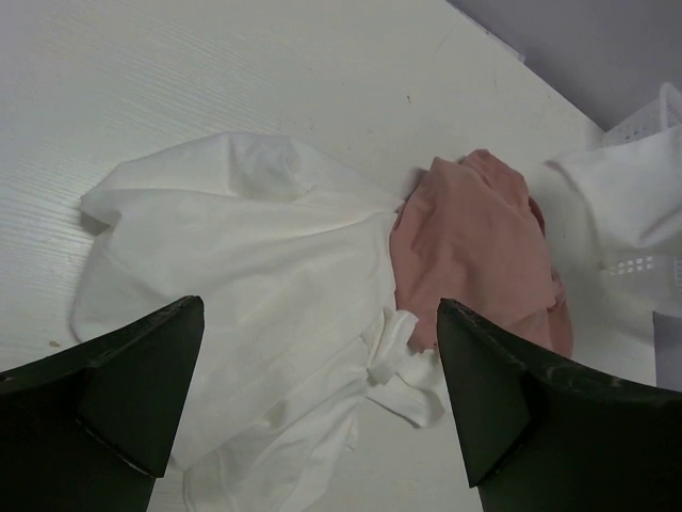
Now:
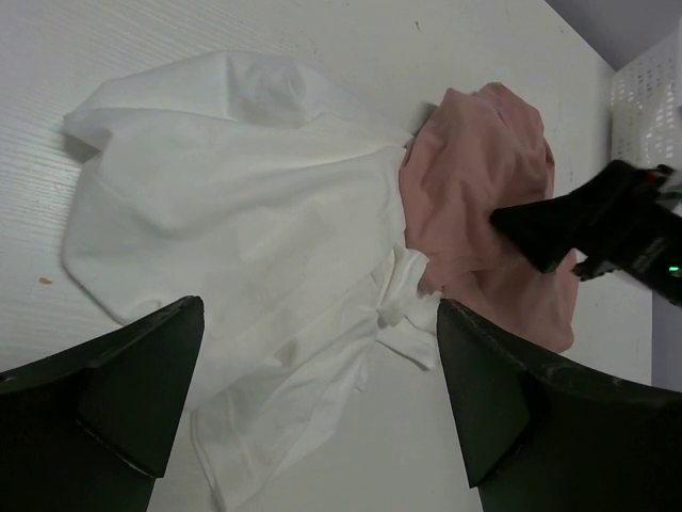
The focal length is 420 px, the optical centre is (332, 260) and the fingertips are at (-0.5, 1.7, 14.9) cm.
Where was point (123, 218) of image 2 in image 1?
[127, 287]
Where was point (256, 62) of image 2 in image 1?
[255, 142]
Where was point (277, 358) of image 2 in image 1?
[267, 419]
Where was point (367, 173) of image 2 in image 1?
[357, 239]
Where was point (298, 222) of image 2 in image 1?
[291, 288]
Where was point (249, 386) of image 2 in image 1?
[240, 447]
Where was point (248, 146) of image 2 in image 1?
[246, 220]
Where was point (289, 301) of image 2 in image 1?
[280, 362]
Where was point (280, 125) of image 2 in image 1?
[276, 199]
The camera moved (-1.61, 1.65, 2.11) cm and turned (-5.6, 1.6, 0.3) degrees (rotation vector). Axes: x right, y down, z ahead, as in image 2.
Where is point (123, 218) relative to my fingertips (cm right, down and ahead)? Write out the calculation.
Match in image 1: (127, 287)
Lens distortion: small
Corrected for the turn = (127, 287) rotated by (5.6, -1.6, -0.3) degrees = (113, 247)
Disparity in y = 247 - 218 = 29 px
Pixels from centre = 247 - 260 = -13 px
Depth = (focal length × move down - pixels from centre × move ahead) / disparity = (420 × 1.65 - (-13) × 2.11) / 29 = (693 - (-27.43)) / 29 = 720.43 / 29 = 24.8 cm
Right of the camera ≈ -12.5 cm
Down from the camera ≈ -2.5 cm
Offset = (right, down, depth) - fingertips = (-12.5, -2.5, 24.8) - (-0.5, 1.7, 14.9) = (-12.0, -4.2, 9.9) cm
Would the fingertips close on that exact spot? no
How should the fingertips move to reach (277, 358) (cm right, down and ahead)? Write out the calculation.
Match in image 1: (267, 419)
Lens distortion: small
Corrected for the turn = (267, 419) rotated by (5.6, -1.6, -0.3) degrees = (258, 375)
Disparity in x = 258 - 277 = -19 px
Pixels from centre = 258 - 332 = -74 px
Depth = (focal length × move right - pixels from centre × move ahead) / disparity = (420 × (-1.61) - (-74) × 2.11) / (-19) = (-676.2 - (-156.14)) / (-19) = -520.06 / (-19) = 27.4 cm
Right of the camera = (x - centre x) × depth / focal length = (277 - 332) × 27.4 / 420 = -3.6 cm
Down from the camera = (y - centre y) × depth / focal length = (358 - 260) × 27.4 / 420 = 6.4 cm
Offset = (right, down, depth) - fingertips = (-3.6, 6.4, 27.4) - (-0.5, 1.7, 14.9) = (-3.1, 4.7, 12.5) cm
Would the fingertips close on that exact spot? no
